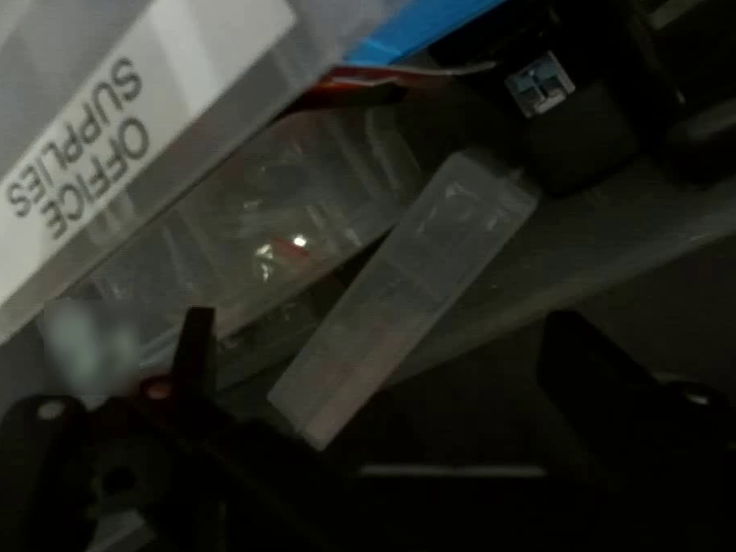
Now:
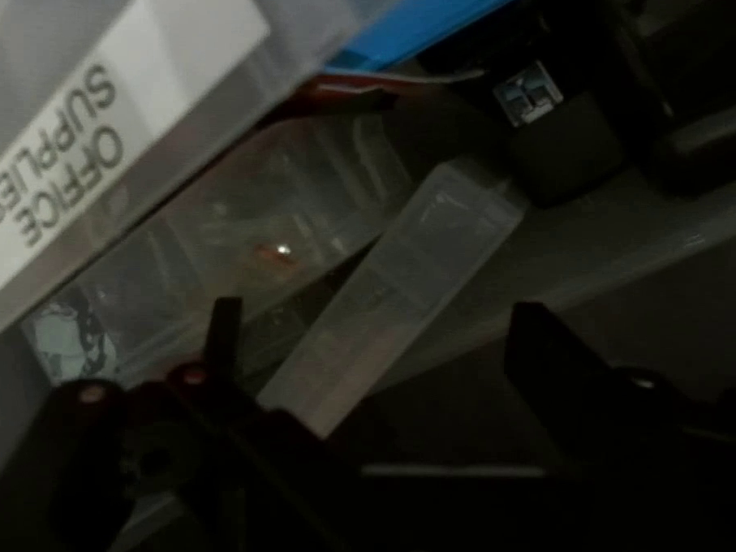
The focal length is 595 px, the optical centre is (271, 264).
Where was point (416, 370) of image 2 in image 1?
[429, 362]
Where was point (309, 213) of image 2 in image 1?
[322, 205]
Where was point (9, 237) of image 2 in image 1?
[34, 230]
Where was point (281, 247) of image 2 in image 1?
[296, 239]
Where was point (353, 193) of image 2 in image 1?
[365, 185]
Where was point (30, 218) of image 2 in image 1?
[55, 211]
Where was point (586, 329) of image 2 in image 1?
[599, 320]
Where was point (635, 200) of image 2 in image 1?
[648, 189]
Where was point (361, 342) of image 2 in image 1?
[375, 334]
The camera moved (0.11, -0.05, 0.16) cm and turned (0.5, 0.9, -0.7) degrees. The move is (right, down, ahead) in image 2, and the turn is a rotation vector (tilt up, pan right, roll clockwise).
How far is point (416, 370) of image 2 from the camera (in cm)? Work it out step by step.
Same point in image 1: (429, 362)
Lens distortion: small
Corrected for the turn = (429, 362) rotated by (-0.5, -0.9, 0.7) degrees = (418, 369)
Parallax in x = 418 - 416 = 2 px, too small to triangulate
Depth ≈ 32.5 cm
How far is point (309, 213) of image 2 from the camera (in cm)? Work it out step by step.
Same point in image 1: (322, 205)
Lens distortion: small
Corrected for the turn = (322, 205) rotated by (-0.5, -0.9, 0.7) degrees = (313, 211)
Parallax in x = 313 - 309 = 4 px, too small to triangulate
Depth ≈ 14.5 cm
